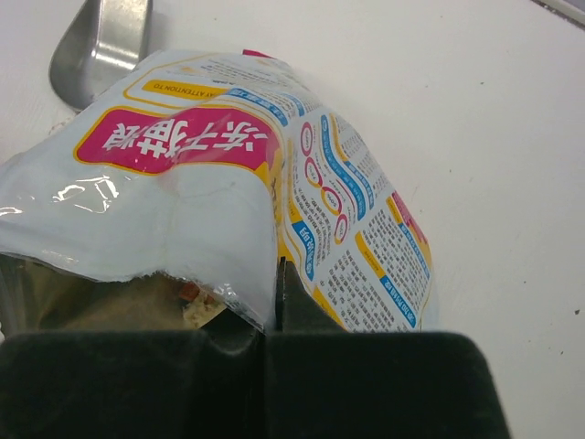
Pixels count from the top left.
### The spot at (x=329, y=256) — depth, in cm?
I'd estimate 18.6 cm.

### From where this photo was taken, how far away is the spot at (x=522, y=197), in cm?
The depth is 43.8 cm.

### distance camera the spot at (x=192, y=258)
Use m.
It's roughly 0.097 m from the lens.

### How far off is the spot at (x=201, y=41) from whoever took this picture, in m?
Roughly 0.397 m.

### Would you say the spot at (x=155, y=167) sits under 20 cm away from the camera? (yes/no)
Yes

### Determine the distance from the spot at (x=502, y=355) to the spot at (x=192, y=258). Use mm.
Around 461 mm.

